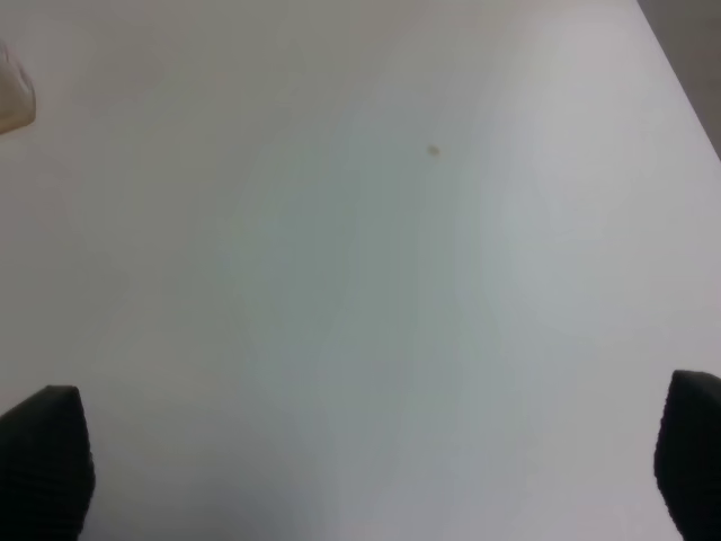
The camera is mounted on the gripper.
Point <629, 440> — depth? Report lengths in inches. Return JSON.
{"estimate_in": 14}
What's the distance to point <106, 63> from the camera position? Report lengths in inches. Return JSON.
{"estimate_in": 20}
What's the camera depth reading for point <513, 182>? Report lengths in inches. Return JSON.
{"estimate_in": 17}
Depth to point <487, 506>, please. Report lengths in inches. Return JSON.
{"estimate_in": 13}
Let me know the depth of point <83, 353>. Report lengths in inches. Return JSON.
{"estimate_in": 15}
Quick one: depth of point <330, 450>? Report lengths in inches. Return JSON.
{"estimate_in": 14}
